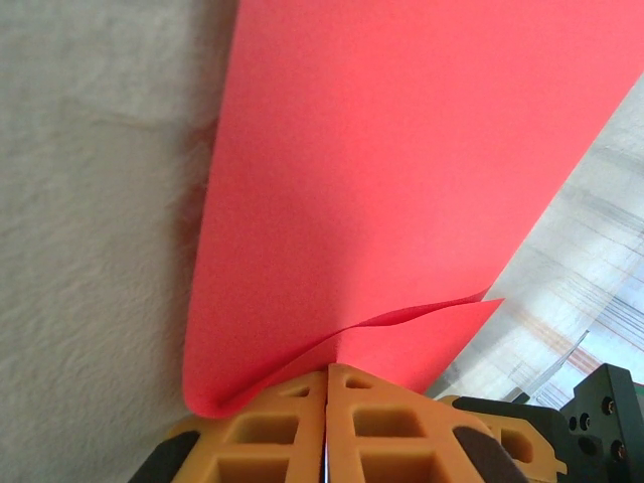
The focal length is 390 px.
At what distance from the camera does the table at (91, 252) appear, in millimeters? 41 mm
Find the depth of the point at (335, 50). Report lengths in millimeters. 45 mm
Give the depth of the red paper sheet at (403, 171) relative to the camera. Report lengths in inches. 2.6 in
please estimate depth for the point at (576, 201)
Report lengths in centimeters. 14.8 cm
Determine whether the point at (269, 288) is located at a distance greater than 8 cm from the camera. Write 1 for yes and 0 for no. 0
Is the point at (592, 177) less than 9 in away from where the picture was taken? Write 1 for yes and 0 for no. 1
